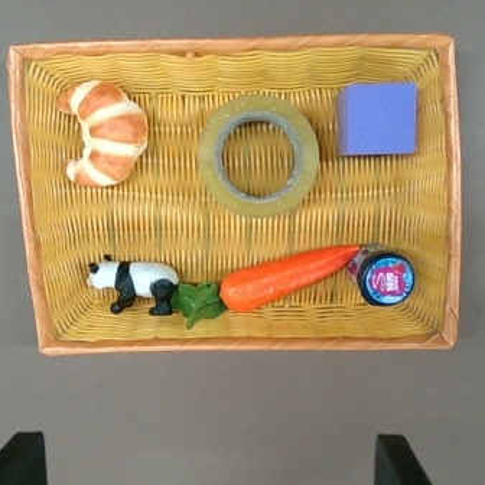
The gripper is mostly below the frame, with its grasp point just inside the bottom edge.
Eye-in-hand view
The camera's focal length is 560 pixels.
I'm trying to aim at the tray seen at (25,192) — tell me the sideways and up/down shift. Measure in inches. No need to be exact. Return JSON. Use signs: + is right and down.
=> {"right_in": -8, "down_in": -4}
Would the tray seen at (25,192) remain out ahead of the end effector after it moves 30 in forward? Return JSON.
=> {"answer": false}
